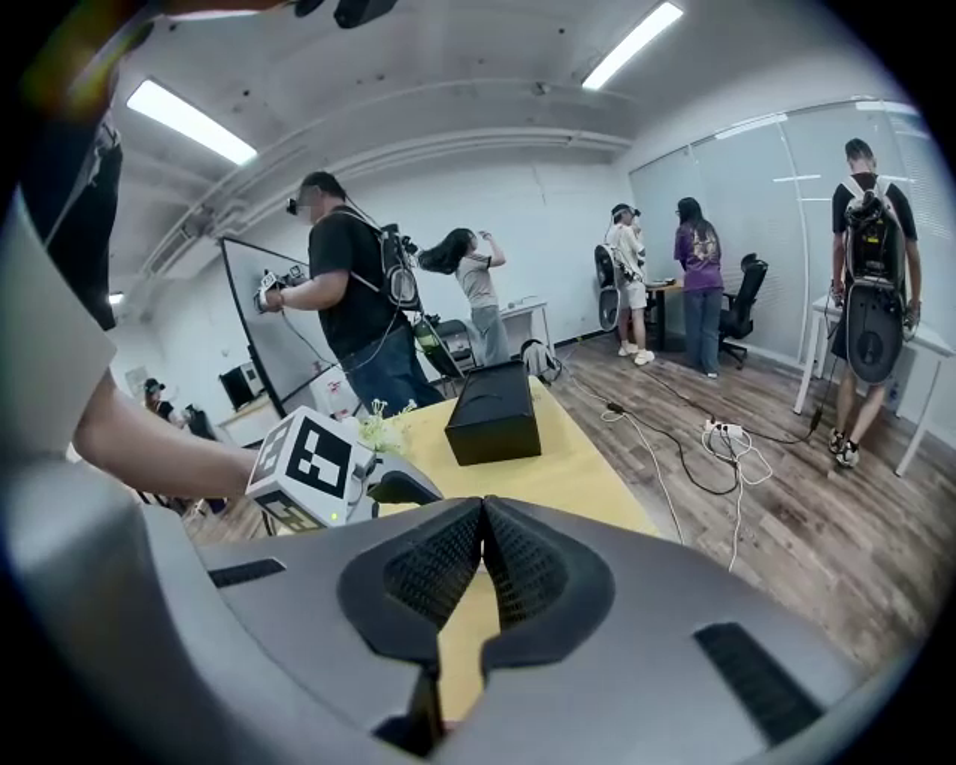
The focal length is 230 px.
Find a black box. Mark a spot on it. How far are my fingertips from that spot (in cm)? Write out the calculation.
Where the fingertips would meet: pixel (469, 491), depth ≈ 10.7 cm
Black box: pixel (493, 426), depth ≈ 34.4 cm
Forward = object depth - fingertip depth = 34.4 - 10.7 = 23.7 cm
Right of the fingertips ≈ 2.3 cm
Down from the fingertips ≈ 1.0 cm
Straight-line distance = sqrt(forward^2 + right^2 + down^2) = sqrt(23.7^2 + 2.3^2 + 1.0^2) = 23.8 cm
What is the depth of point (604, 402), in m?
1.81
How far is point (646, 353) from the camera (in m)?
2.30
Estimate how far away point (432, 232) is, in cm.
265.3
